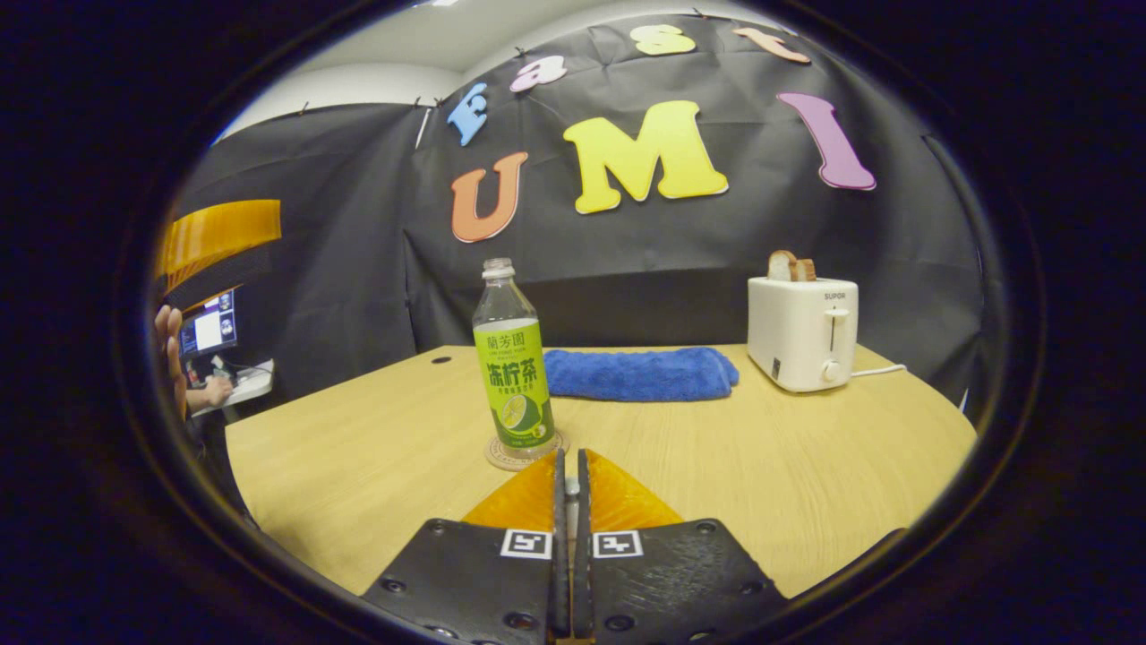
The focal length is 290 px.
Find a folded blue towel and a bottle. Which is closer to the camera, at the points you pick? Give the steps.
Folded blue towel: at (641, 374), depth ≈ 42.3 cm
Bottle: at (513, 367), depth ≈ 23.8 cm
Depths: 23.8 < 42.3
Closer: bottle
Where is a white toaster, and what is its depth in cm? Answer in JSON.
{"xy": [803, 333], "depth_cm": 26.8}
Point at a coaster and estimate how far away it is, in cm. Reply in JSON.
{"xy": [501, 459], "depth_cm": 25.3}
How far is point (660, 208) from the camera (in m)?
0.522
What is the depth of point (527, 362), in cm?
24.3
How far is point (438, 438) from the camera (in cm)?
30.0
